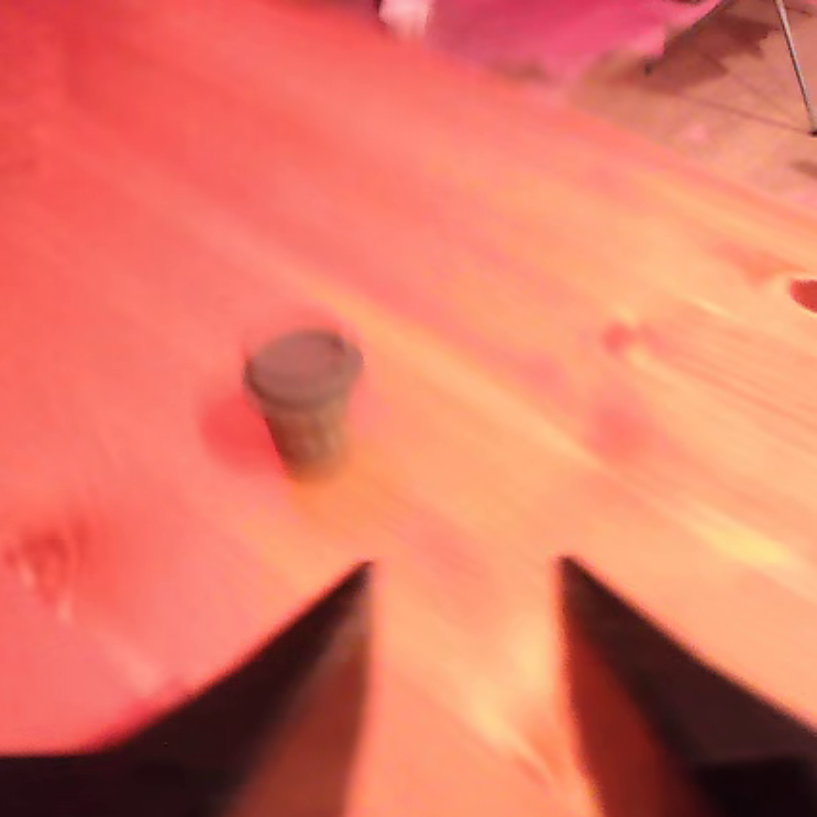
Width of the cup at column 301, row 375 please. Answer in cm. 3.0 centimeters
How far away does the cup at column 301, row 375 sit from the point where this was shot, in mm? 242 millimeters
